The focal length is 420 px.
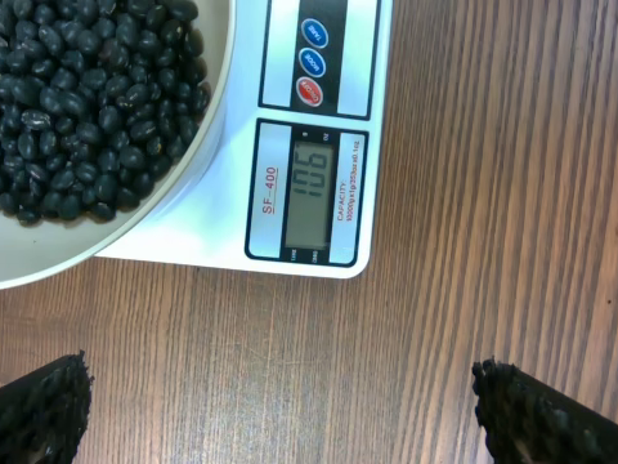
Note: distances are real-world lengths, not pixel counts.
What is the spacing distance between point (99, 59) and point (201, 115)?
0.145 feet

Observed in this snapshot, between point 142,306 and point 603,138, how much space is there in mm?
259

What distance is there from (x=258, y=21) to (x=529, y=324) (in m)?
0.21

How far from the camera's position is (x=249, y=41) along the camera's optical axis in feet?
0.65

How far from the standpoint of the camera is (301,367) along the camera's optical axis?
8.74 inches

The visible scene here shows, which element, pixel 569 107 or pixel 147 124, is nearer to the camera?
pixel 147 124

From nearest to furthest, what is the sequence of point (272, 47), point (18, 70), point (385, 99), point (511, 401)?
point (511, 401), point (18, 70), point (272, 47), point (385, 99)

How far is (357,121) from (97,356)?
184 mm

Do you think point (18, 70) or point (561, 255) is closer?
point (18, 70)

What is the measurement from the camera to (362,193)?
207mm

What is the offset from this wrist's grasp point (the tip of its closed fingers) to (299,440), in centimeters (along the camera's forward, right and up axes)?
(12.8, -0.1, -7.7)

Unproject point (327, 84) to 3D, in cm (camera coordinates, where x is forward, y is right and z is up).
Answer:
(20.4, 0.9, 7.2)

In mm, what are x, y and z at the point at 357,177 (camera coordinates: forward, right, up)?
(206, 23, 27)

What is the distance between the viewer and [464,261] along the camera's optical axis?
223mm

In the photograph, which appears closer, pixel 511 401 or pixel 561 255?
pixel 511 401

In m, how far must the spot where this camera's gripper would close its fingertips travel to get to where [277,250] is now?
0.11

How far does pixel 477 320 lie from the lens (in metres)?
0.22

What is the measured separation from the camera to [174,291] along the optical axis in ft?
0.72

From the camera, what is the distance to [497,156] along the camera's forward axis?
0.728ft

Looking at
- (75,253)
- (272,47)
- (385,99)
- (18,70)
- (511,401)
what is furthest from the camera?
(385,99)

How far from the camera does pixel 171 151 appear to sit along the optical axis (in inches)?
6.99

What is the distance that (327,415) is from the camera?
0.731 feet

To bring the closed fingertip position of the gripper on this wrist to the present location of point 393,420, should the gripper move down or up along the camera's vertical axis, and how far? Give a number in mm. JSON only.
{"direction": "down", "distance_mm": 67}

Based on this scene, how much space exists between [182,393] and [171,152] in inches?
5.08

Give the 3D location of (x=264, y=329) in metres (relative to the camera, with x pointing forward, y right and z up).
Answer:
(0.221, -0.024, -0.052)

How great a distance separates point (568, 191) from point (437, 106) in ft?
0.27

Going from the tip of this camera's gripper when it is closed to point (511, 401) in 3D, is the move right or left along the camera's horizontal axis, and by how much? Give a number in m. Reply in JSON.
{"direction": "right", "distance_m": 0.047}
